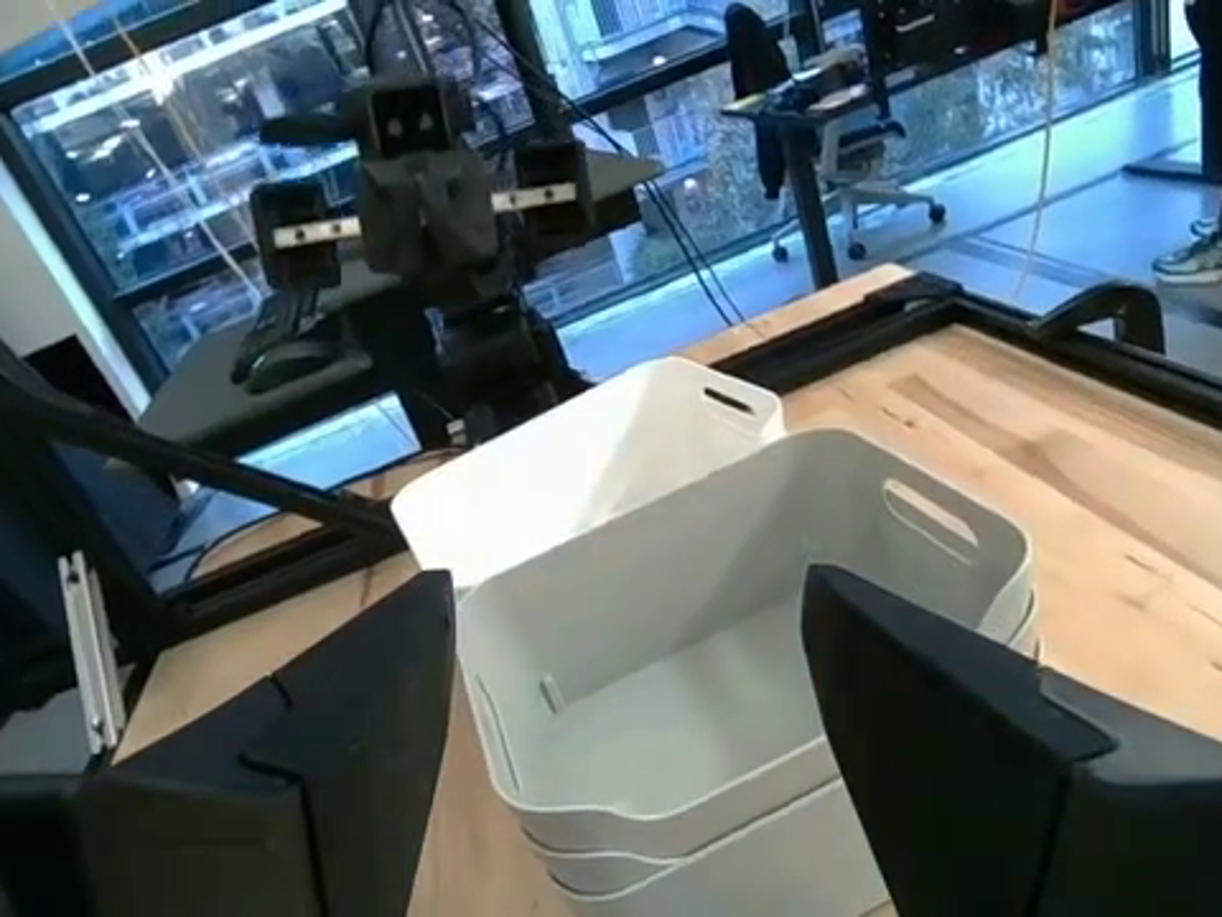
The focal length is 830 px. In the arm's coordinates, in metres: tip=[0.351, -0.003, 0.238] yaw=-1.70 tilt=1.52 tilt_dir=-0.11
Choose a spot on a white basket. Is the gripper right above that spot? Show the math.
White basket: pixel (673, 419)
Going straight down, the gripper lands: below the picture
Error right in the picture ~ 0.013 m
Error up in the picture ~ 0.373 m
Picture right, in the arm's axes = (cos(yaw), sin(yaw)) = (cos(-1.70), sin(-1.70)) = (-0.129, -0.992)
Picture up, in the arm's axes = (-sin(yaw), cos(yaw)) = (0.992, -0.129)
Move = error right * picture right + error up * picture up = 0.013 * (-0.129, -0.992) + 0.373 * (0.992, -0.129) = (0.368, -0.061) m
Goal = tip + move = (0.351, -0.003) + (0.368, -0.061) = (0.719, -0.064) m
Distance to move = sqrt(0.368**2 + (-0.061)**2) = 0.373 m
Lined up (within 0.02 m)? 0.373 >= 0.02, so no
